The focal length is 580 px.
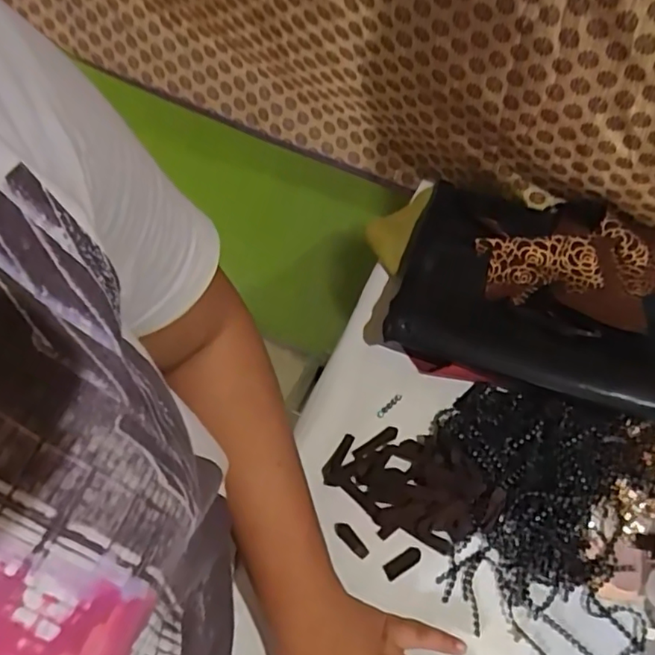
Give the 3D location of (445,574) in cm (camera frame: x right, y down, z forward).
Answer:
(9.1, 18.9, 44.8)

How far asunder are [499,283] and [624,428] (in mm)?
161

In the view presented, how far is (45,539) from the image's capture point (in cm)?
17.0

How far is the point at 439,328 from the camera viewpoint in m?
0.491

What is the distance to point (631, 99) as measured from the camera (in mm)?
476

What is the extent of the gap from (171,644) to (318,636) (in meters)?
0.139

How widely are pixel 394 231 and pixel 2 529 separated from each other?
18.01 inches

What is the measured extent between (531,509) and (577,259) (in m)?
0.240

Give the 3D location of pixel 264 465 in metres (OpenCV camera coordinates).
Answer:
(-0.041, 0.090, 0.379)

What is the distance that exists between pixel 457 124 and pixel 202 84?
34.9 centimetres

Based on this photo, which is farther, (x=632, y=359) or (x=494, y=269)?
(x=494, y=269)

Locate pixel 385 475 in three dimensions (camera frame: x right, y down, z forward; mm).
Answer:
(47, 121, 477)

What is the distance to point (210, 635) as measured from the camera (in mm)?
315

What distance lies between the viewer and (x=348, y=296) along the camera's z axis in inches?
40.01

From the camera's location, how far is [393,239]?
56.3 centimetres

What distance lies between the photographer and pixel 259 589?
38.0 cm

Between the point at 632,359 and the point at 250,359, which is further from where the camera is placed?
the point at 632,359

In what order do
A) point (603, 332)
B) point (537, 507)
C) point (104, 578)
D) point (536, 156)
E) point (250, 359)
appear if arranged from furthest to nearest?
point (536, 156) → point (603, 332) → point (537, 507) → point (250, 359) → point (104, 578)

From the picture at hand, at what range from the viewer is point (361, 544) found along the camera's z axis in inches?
17.94

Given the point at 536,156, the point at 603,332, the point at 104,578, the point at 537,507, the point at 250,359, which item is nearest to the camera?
the point at 104,578

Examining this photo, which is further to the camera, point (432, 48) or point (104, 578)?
point (432, 48)

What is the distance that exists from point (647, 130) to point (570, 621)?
399 mm

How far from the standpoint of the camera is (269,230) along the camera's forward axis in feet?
3.270
